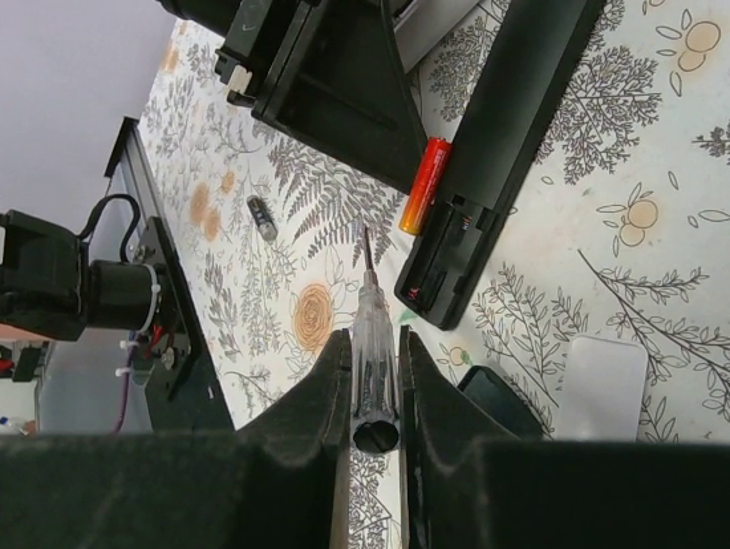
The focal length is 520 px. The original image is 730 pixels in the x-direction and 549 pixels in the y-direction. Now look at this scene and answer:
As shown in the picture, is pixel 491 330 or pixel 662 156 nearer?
pixel 662 156

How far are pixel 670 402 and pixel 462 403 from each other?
10.3 centimetres

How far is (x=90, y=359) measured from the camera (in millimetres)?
687

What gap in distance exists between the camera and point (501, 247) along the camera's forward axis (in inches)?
8.44

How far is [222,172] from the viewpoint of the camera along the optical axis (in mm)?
441

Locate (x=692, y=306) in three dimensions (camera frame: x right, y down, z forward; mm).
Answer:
(101, 10, 156)

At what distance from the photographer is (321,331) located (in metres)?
0.30

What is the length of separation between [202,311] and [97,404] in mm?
305

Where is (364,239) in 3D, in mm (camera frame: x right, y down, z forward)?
(0, -18, 279)

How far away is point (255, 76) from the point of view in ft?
0.65

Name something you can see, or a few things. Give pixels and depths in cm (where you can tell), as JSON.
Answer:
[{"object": "clear screwdriver", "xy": [370, 331]}, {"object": "remote control", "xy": [511, 124], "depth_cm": 20.3}]

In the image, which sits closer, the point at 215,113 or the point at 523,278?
the point at 523,278

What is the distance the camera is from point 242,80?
19.2 centimetres

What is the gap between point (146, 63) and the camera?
0.65 metres

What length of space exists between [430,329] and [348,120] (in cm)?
9.9

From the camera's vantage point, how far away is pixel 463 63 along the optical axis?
24.5 centimetres

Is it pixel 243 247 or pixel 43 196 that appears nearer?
pixel 243 247

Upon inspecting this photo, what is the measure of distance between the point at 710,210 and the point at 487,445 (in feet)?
0.51
